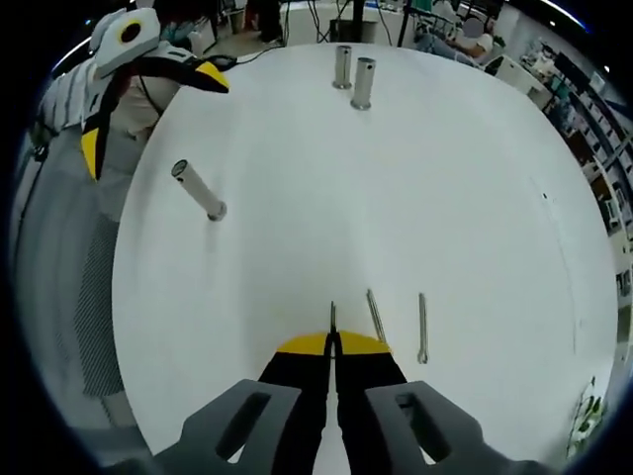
(1) Is the surface at column 395, row 170 farther from the camera than the spare cotter pins near column 376, row 315? Yes or no?
Solution: Yes
(2) For the surface at column 189, row 126 and the surface at column 329, row 409, whose distance to the camera is larger?
Solution: surface at column 189, row 126
(3) I'd like the distance from the camera to the surface at column 483, row 342. Report lengths in cm. Just the number.
Solution: 12.2
(4) At what distance from the camera does the surface at column 202, row 243 appear? Report lengths in cm. Just the number.
Solution: 15.1
(5) I'd like the distance from the camera to the surface at column 334, row 318. Report lengths in cm. Just the number.
Solution: 13.3
